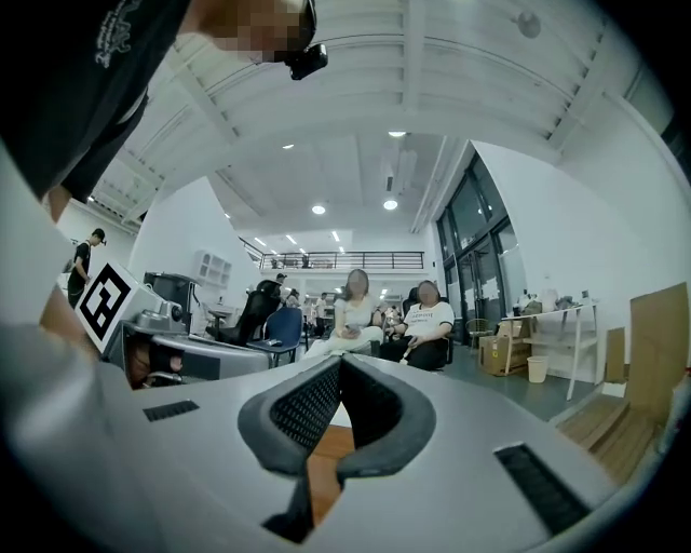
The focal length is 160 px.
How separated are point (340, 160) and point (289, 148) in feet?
5.144

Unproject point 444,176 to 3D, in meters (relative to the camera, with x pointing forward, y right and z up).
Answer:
(4.117, 2.990, 2.784)

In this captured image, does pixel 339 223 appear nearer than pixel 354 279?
No

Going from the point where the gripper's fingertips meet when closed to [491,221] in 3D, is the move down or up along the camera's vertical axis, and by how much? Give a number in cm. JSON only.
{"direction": "up", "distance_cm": 105.2}

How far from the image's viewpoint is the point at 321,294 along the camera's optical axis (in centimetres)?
676.5

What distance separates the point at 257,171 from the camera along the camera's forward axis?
4.774 m

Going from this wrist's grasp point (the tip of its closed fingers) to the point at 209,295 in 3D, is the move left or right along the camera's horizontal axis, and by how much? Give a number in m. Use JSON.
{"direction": "left", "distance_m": 3.172}

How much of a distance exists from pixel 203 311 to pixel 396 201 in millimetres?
6685

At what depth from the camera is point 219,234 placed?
356.3 centimetres

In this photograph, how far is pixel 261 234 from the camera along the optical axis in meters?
7.236

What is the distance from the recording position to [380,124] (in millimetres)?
1189

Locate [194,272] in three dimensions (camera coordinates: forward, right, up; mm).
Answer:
(2792, -3279, -97)

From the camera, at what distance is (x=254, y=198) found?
6.030 metres

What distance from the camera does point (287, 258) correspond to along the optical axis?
297.89 inches

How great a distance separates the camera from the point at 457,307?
4.433 metres

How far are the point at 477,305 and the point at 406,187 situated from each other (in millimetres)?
4378

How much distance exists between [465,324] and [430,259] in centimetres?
302.1

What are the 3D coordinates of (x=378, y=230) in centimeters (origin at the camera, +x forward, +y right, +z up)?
(738.1, 152.1, 175.6)

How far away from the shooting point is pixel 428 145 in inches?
141.73

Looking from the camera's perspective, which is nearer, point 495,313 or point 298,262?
point 495,313

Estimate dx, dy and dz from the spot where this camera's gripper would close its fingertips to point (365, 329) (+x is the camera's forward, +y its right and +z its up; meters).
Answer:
(1.012, 0.149, -0.389)

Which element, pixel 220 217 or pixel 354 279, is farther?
pixel 220 217

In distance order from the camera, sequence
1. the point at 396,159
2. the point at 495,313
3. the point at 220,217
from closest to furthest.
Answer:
the point at 495,313 < the point at 220,217 < the point at 396,159

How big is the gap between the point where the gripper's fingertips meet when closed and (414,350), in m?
1.354

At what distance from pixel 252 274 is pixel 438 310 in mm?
5309

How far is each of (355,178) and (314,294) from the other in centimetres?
481.9

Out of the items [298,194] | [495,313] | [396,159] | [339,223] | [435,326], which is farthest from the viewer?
[339,223]
